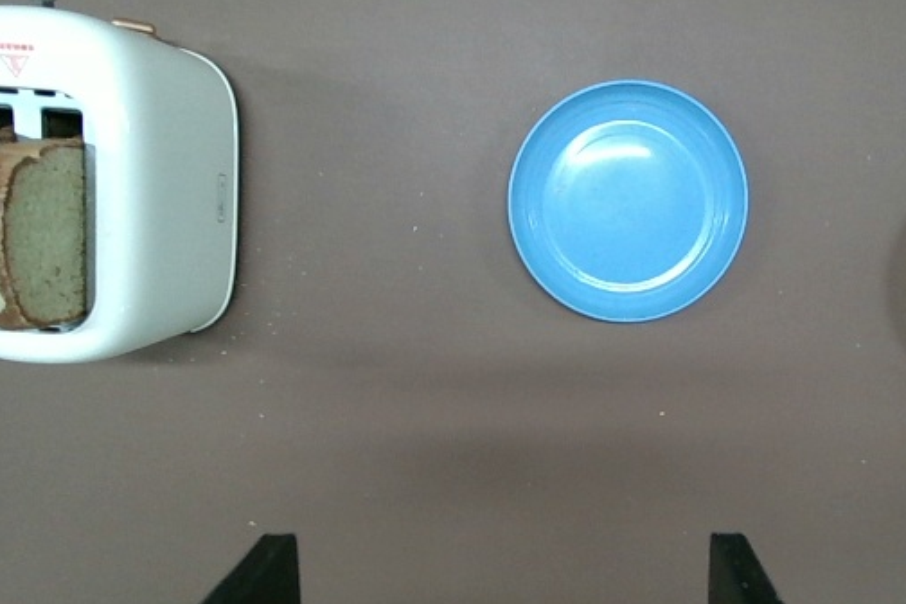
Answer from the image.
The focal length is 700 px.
Query: how far left right up down to get on the bread slice seen at 27,187
(in cm) Tell me briefly.
Result: Jog 27.7 centimeters to the left and 9.6 centimeters up.
Query: In the approach direction, what's the distance between the fingertips and the bread slice seen at 27,187? (in cm) Tell me briefly.
Result: It's 22.3 centimeters.
Query: Compute the distance from the fingertips to the white toaster seen at 151,106. (in cm) Tell me briefly.
Result: Close to 41.6 centimeters.
